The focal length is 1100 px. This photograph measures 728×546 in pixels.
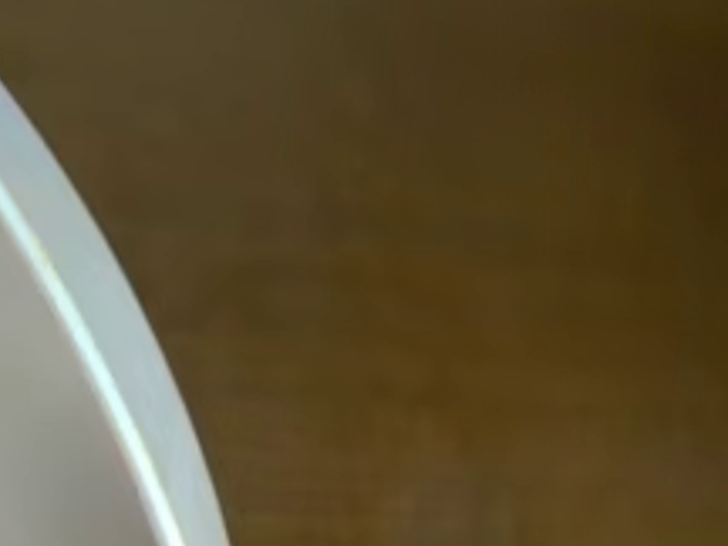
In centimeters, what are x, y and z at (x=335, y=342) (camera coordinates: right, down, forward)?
(-1.1, 2.4, 37.8)

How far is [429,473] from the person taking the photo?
38.3 cm

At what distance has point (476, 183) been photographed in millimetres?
438

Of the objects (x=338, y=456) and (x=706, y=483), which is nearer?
(x=338, y=456)

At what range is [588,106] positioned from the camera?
488mm

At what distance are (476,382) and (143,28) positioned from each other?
6.81 inches

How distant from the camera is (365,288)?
15.47 inches

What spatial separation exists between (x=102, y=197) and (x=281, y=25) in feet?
0.35

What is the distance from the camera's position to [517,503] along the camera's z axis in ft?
1.31

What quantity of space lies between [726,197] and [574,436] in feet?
0.52

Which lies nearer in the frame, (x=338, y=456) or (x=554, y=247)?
(x=338, y=456)

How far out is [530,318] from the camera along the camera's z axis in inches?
17.00

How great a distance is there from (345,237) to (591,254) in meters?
0.12

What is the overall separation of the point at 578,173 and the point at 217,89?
0.17m

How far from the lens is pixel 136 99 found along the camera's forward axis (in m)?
0.36

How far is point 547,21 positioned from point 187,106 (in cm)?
18.6

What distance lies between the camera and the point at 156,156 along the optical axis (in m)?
0.36

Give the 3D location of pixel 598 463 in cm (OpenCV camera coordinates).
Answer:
(8.9, 7.4, 42.8)

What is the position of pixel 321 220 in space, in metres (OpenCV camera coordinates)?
(-0.016, -0.018, 0.391)

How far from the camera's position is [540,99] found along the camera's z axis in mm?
472
